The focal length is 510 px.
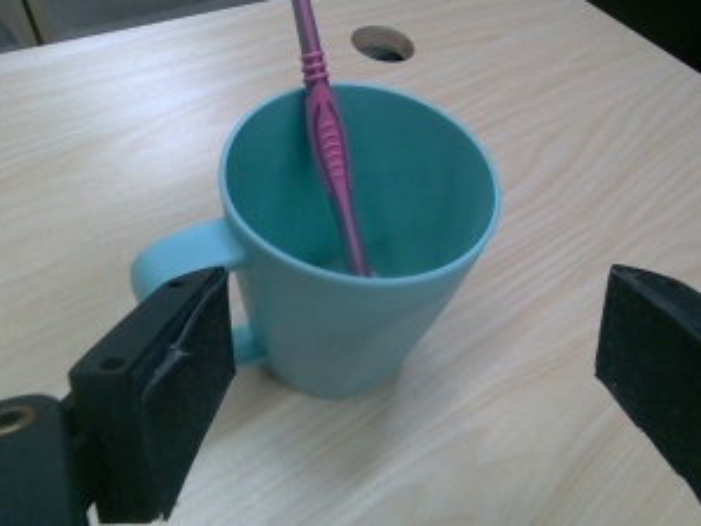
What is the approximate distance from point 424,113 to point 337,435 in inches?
5.15

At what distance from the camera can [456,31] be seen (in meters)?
0.418

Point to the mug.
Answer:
(368, 234)

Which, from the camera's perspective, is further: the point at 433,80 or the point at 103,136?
the point at 433,80

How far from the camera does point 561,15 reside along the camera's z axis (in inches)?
18.37

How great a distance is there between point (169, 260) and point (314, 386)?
3.44 inches

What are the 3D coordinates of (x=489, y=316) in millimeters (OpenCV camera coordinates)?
(70, 27, 253)

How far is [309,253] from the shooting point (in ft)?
0.781

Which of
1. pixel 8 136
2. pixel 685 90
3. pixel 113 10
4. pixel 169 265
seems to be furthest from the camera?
pixel 113 10

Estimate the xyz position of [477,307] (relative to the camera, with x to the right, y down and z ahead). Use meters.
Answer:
(0.065, 0.023, 0.255)

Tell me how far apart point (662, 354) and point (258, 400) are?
16.5cm

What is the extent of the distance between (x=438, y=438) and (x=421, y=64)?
0.916ft

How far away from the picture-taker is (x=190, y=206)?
0.879 feet

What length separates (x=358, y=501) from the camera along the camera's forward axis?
7.64 inches

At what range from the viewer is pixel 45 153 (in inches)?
10.85

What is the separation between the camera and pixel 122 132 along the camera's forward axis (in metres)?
0.292

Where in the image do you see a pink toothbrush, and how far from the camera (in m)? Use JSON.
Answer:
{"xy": [330, 136], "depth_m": 0.176}

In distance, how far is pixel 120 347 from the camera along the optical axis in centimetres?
6.7

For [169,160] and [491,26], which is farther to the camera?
[491,26]
